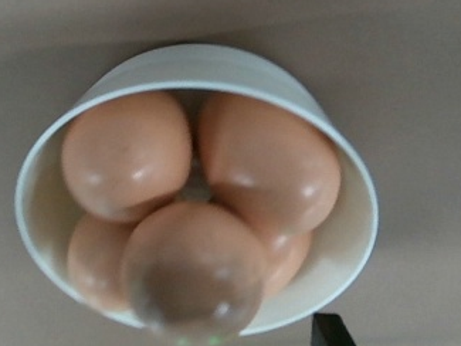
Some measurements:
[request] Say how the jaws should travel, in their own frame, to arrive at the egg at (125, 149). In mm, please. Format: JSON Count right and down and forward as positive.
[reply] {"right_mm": -8, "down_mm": -52, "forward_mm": 4}
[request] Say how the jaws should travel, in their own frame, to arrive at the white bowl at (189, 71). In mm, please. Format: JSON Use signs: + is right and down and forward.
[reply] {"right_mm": 10, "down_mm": -75, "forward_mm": 6}
